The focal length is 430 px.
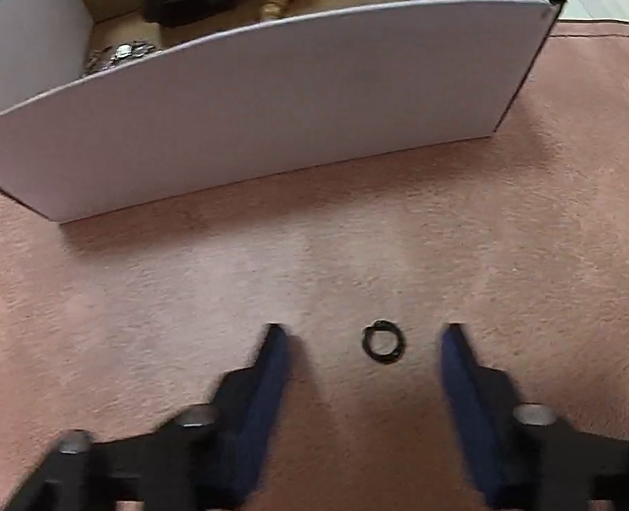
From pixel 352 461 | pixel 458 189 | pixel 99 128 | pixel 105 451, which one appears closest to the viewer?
pixel 105 451

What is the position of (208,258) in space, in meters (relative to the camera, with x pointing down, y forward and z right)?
(0.001, 0.144, -0.037)

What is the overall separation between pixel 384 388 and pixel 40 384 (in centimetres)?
12.9

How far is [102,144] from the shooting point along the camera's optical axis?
108 millimetres

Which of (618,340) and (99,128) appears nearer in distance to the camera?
(99,128)

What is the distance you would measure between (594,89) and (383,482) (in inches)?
7.17

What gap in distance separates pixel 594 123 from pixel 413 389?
0.13 meters

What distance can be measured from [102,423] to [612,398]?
0.18 meters

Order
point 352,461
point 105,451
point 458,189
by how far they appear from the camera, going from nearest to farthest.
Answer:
point 105,451 < point 352,461 < point 458,189

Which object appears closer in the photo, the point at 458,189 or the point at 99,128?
the point at 99,128

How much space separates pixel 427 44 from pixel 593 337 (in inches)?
4.41

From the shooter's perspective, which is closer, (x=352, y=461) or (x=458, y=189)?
(x=352, y=461)

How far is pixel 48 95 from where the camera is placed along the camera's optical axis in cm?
8.3

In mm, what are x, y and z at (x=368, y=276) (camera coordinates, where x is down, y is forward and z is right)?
(7, 137, 17)

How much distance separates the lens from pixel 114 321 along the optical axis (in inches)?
5.52

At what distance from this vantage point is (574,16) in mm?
164

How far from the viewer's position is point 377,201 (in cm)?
14.4

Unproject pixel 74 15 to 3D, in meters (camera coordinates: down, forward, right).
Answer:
(-0.111, 0.158, -0.120)

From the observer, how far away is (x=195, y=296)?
140mm

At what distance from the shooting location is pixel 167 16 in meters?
0.16

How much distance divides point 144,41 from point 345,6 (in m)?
0.10

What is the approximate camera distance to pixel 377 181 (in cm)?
14.6

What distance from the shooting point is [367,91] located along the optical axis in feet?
0.36
